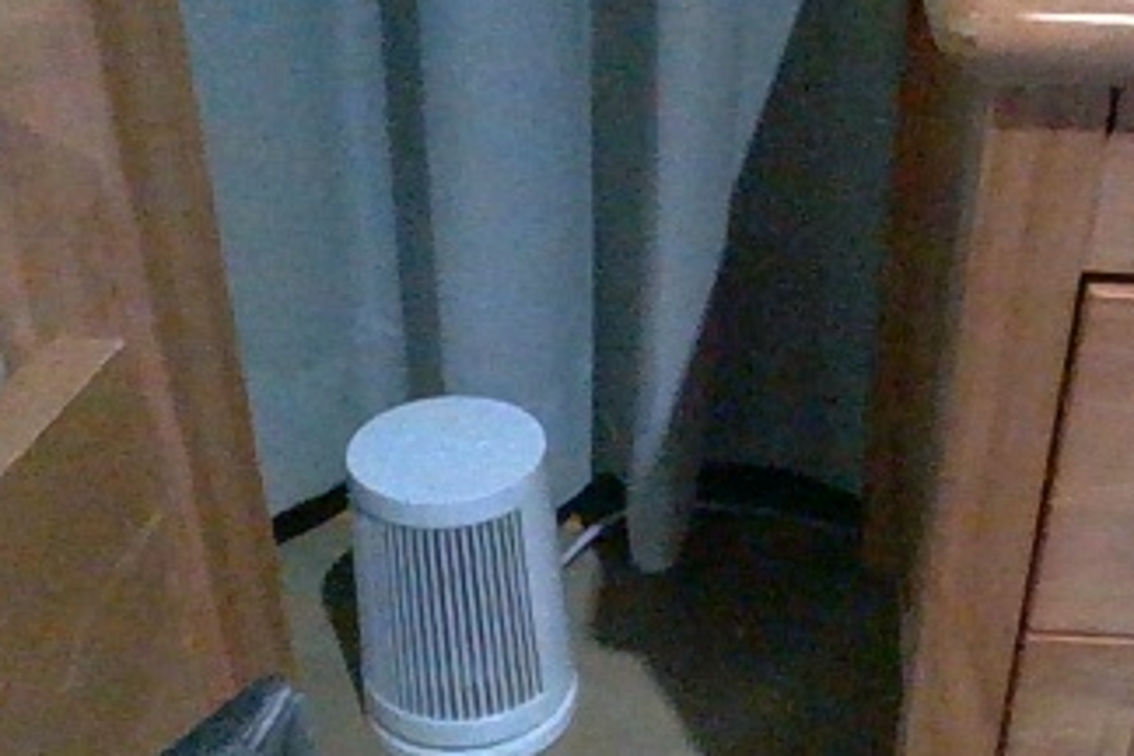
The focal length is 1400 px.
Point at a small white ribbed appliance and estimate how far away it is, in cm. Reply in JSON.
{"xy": [463, 617], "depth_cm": 81.2}
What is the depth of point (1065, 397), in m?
0.480
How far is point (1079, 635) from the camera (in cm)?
52.9
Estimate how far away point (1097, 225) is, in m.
0.443
